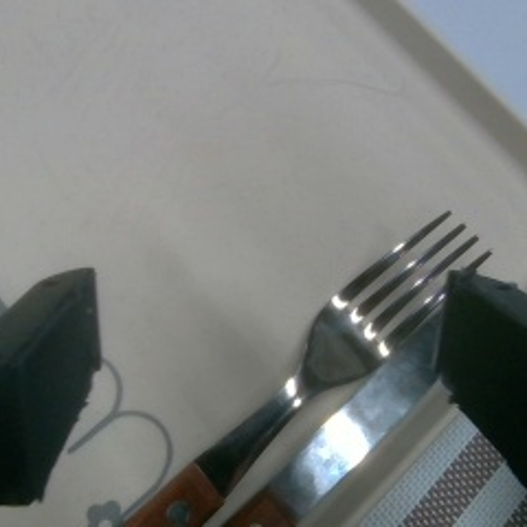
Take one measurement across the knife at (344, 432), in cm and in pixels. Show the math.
Physical span ≈ 1.5 cm
Endpoints: (329, 417), (365, 453)
Span in the image = sqrt((365 - 329)^2 + (453 - 417)^2) = 51 px
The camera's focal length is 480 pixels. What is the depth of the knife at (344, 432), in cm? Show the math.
Depth = focal length * physical span / span in the image = 480 * 1.5 / 51 = 14.1 cm
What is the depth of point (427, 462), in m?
0.146
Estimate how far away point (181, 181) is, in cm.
15.8
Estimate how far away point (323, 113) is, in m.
0.172
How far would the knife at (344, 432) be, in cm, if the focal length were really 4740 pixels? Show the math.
Depth = focal length * physical span / span in the image = 4740 * 1.5 / 51 = 139.4 cm
